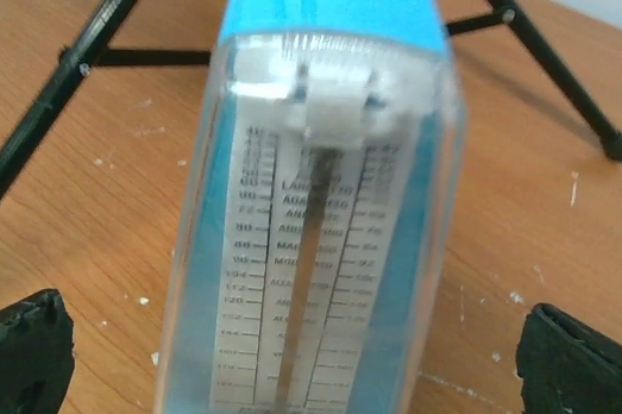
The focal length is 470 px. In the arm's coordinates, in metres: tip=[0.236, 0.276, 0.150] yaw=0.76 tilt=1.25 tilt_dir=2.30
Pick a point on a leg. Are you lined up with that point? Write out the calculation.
Leg: pixel (620, 150)
Going straight down, the gripper lands: below the picture
Error right in the picture ≈ 0.249 m
Error up in the picture ≈ 0.197 m
Picture right, in the arm's axes = (cos(yaw), sin(yaw)) = (cos(0.76), sin(0.76)) = (0.725, 0.689)
Picture up, in the arm's axes = (-sin(yaw), cos(yaw)) = (-0.689, 0.725)
Move = error right * picture right + error up * picture up = 0.249 * (0.725, 0.689) + 0.197 * (-0.689, 0.725) = (0.045, 0.314) m
Goal = tip + move = (0.236, 0.276) + (0.045, 0.314) = (0.281, 0.590) m
Length of the move = sqrt(0.045^2 + 0.314^2) = 0.317 m
Lined up (within 0.02 m)? 0.317 >= 0.02, so no
